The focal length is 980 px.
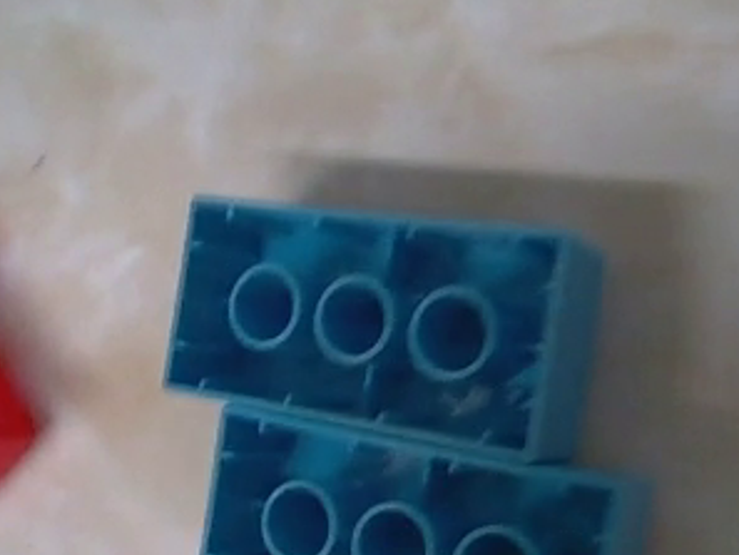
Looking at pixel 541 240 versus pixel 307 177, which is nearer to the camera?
pixel 541 240

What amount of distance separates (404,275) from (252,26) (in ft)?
0.22

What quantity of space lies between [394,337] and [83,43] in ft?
0.35

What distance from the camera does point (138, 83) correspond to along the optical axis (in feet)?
0.66

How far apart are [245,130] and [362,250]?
4.8 centimetres

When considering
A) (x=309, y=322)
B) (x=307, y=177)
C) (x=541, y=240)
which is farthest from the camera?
(x=307, y=177)

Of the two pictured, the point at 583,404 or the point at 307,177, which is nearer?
the point at 583,404

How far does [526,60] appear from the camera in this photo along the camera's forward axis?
16.3 centimetres

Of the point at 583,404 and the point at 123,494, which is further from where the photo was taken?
the point at 123,494

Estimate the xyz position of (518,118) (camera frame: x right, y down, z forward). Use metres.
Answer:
(0.025, -0.026, 0.162)

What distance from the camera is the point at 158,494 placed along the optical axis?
18.6 cm

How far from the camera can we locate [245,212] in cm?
15.7

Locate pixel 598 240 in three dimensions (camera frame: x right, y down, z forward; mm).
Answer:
(36, -6, 153)

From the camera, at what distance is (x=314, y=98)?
7.14 inches

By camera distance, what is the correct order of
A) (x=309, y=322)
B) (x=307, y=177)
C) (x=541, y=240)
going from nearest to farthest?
(x=541, y=240) < (x=309, y=322) < (x=307, y=177)

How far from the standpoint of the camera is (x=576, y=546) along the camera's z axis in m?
0.13

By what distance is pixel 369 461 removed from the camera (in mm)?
152

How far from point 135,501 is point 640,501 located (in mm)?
99

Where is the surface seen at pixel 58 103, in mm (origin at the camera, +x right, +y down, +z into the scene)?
(-64, -35, 211)

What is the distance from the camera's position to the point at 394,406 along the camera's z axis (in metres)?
0.15

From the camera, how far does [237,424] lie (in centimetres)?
15.4

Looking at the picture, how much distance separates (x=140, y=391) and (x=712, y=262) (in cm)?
10.9
